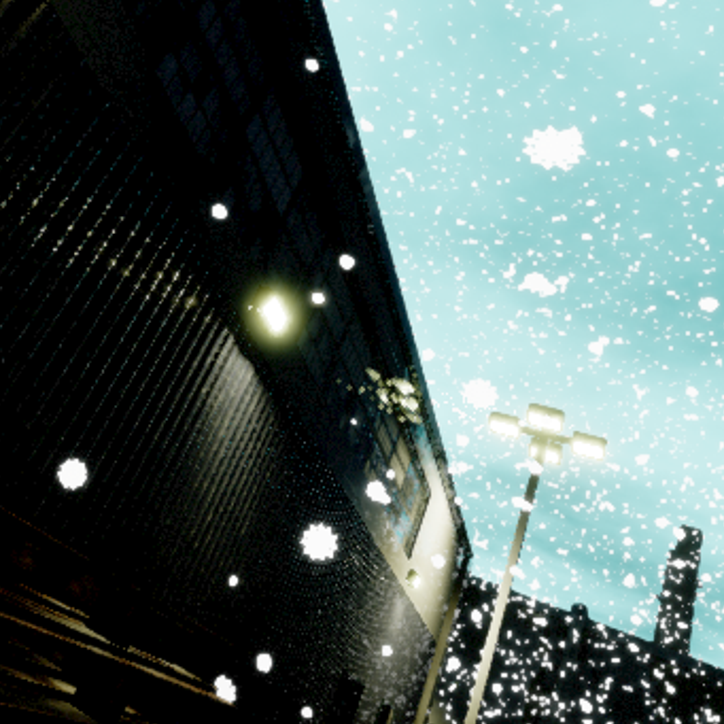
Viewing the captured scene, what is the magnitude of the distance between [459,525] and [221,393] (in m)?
13.2

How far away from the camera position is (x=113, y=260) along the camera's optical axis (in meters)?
4.55

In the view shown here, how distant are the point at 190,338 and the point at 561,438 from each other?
1265cm

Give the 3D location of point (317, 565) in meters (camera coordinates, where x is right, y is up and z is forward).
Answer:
(-0.72, -2.78, 9.77)

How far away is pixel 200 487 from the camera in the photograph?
20.9 feet

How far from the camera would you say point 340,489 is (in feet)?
32.9

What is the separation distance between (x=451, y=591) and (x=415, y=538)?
572cm

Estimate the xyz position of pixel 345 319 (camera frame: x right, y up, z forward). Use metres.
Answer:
(-0.31, 0.60, 9.21)

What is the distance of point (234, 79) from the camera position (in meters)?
5.67

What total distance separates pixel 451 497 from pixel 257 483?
10.1m

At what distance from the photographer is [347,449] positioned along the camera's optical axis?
9.91 metres

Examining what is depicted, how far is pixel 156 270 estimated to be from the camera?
16.5 feet

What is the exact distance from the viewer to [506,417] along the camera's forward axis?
16938 mm

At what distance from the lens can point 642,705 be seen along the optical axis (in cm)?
5209

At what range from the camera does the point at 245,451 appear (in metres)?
7.05

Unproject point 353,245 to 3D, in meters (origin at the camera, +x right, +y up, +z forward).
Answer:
(-0.17, 1.49, 8.57)

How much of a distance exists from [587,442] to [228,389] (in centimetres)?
1164
